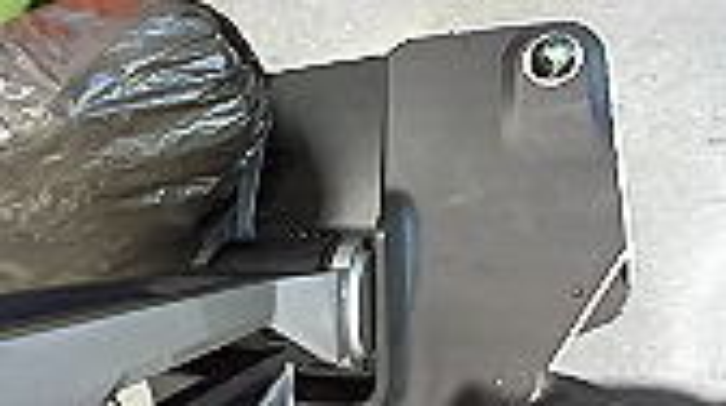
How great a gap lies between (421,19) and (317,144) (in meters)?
0.38

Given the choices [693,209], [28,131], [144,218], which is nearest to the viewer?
[28,131]

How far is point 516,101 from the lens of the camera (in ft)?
1.32

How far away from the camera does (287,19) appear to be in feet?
2.67

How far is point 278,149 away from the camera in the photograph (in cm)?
52.3

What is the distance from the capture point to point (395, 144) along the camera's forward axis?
1.425 feet

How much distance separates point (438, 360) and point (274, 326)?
0.19 m

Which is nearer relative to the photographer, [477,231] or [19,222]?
[19,222]

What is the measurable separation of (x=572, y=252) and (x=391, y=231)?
0.561 feet

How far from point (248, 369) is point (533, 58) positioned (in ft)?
1.32

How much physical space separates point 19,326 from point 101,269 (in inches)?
7.77

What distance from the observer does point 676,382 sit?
56.9 cm

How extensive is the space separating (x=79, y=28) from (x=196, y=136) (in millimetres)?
109

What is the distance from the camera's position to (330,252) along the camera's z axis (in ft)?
1.11

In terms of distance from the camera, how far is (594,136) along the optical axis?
1.227 feet

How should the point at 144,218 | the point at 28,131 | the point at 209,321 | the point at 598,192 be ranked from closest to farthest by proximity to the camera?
1. the point at 209,321
2. the point at 28,131
3. the point at 144,218
4. the point at 598,192

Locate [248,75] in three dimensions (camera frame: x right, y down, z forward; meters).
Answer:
(-0.100, -0.112, 0.344)

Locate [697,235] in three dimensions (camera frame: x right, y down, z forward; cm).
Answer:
(48.8, 4.8, 56.7)

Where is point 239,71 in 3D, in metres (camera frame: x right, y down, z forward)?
(-0.104, -0.112, 0.332)

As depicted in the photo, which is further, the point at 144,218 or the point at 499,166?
the point at 499,166

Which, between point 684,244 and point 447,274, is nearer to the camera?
point 447,274

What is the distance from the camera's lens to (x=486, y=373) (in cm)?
36.6

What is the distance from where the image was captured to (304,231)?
18.91 inches
